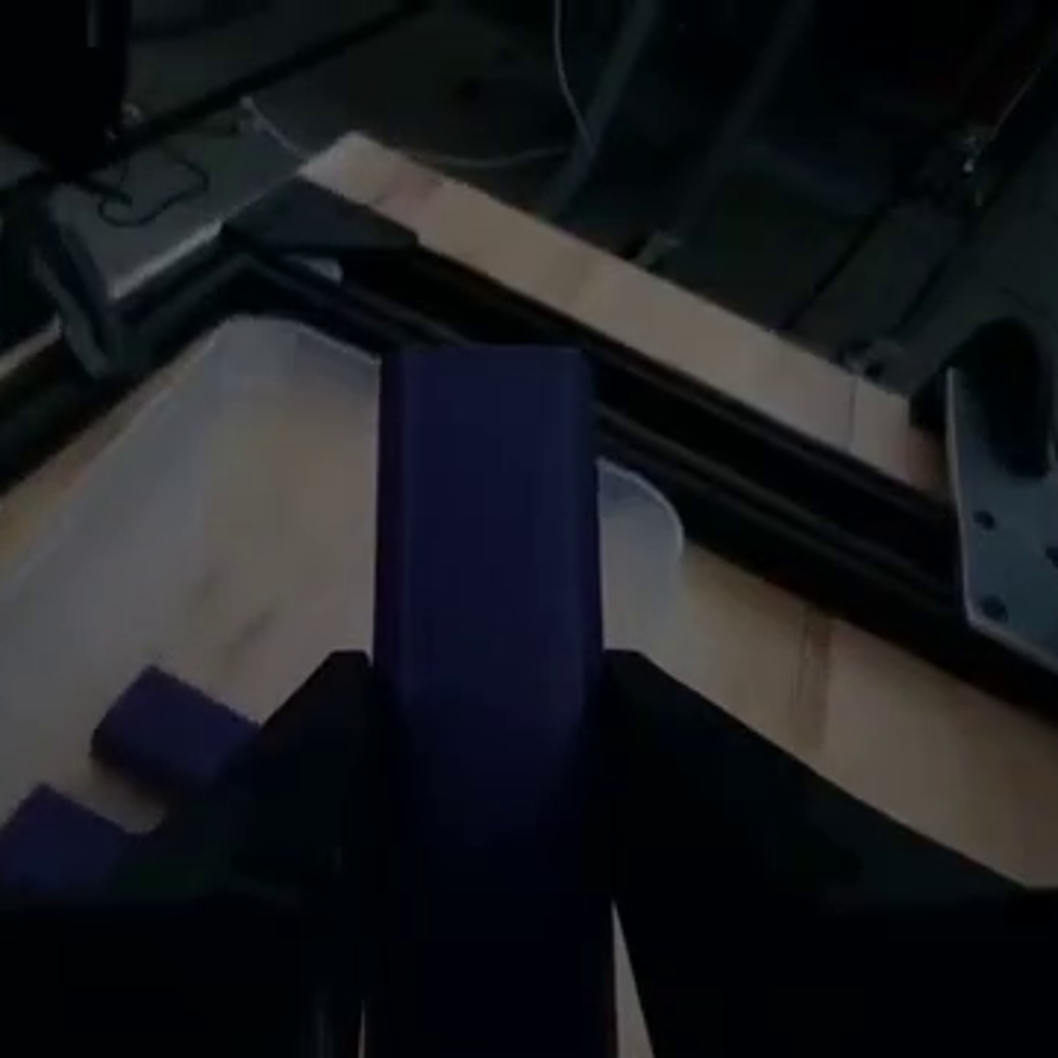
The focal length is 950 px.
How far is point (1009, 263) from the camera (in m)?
2.966
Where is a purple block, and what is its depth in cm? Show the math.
Pixel: (480, 589)
Edges: (380, 703), (589, 701)
Span in pixels = sqrt((589 - 380)^2 + (703 - 701)^2) = 209 px
Physical span: about 2.0 cm
Depth = focal length * physical span / span in pixels = 950 * 2.0 / 209 = 9.1 cm
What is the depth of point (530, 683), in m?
0.091
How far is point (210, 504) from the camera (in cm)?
24.9
